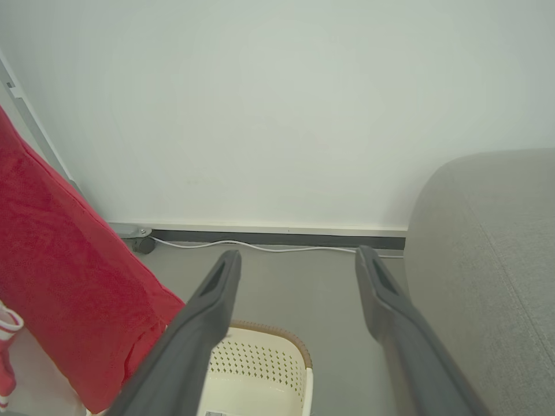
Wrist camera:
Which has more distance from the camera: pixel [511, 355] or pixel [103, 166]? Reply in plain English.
Depth comparison of pixel [103, 166] and pixel [511, 355]: the farther is pixel [103, 166].

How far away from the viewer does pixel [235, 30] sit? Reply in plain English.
The picture puts pixel [235, 30] at a depth of 59.2 cm.

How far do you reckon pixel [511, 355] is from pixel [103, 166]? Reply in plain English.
The vector from pixel [511, 355] to pixel [103, 166] has a length of 98.4 cm.

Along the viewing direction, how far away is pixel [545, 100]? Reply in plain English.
The range from the camera to pixel [545, 100] is 52.6 cm.

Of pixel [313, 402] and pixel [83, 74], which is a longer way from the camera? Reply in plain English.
Between pixel [313, 402] and pixel [83, 74], the object deeper in the scene is pixel [83, 74].

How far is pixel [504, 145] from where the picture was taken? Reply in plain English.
The estimated depth of pixel [504, 145] from the camera is 59.0 cm.

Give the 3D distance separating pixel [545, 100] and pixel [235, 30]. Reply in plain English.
As the crow flies, pixel [545, 100] to pixel [235, 30] is 62.1 cm.

